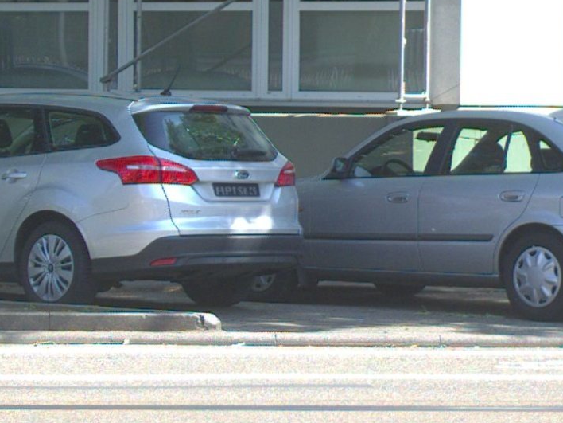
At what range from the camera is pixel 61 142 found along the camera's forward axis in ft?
60.0

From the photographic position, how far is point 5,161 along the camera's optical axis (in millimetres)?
18731

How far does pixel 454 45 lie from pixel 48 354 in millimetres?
11154

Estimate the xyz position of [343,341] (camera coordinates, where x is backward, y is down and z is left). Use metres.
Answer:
(-16.59, 0.79, -0.38)

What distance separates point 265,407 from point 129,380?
162 cm

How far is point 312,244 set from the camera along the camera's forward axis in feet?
59.6

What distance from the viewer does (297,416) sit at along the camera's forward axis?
12548 mm

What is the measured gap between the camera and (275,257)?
1793 cm

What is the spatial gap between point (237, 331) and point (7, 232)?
7.98 feet

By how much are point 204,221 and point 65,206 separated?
1077 millimetres

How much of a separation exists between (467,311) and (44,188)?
123 inches

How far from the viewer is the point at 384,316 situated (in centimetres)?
1848

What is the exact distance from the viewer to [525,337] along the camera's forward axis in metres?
17.0

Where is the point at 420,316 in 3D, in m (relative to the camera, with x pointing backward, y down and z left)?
(-18.48, 0.71, -0.94)

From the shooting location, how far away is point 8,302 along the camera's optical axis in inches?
707

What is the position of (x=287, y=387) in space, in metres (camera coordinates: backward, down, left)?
(-13.83, 0.89, -0.03)

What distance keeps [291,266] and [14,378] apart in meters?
4.38

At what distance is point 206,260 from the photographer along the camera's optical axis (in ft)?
58.2
